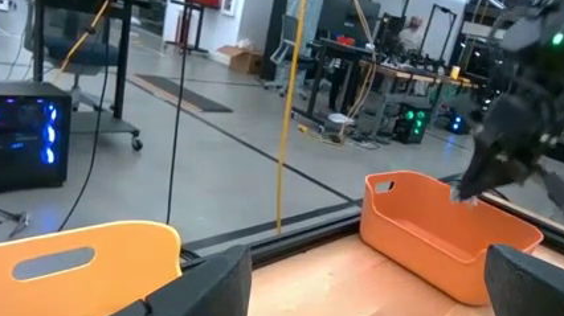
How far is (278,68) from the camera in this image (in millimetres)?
4852

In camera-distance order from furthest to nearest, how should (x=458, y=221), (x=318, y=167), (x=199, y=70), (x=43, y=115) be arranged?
(x=199, y=70) → (x=318, y=167) → (x=43, y=115) → (x=458, y=221)

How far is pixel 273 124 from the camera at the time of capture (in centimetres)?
367.4

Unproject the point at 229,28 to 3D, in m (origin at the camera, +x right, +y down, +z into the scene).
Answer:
(-0.571, -1.454, 5.009)

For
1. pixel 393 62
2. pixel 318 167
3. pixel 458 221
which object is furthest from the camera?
pixel 393 62

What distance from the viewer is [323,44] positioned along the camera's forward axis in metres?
3.675

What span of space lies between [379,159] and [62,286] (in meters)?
3.285

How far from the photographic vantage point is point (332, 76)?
3.931 metres

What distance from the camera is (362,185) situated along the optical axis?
110.99 inches

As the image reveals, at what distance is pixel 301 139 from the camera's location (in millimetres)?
3499

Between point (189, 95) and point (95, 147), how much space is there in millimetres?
1569

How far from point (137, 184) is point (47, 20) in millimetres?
963

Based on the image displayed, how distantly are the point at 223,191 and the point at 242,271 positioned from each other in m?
2.197

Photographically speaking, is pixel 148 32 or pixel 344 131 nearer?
pixel 344 131

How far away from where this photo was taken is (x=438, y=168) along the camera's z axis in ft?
11.276

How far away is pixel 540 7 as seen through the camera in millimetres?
414

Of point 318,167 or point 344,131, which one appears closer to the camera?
point 318,167

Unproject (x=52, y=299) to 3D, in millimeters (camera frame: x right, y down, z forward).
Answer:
(-141, 88, 273)

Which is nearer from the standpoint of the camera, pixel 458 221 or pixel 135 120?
pixel 458 221

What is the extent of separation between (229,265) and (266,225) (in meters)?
1.949

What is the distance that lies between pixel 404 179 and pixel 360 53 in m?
3.158

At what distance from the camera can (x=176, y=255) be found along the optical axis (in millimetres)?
301

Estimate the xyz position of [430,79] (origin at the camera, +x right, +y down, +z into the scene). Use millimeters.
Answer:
(1311, -685, 3693)
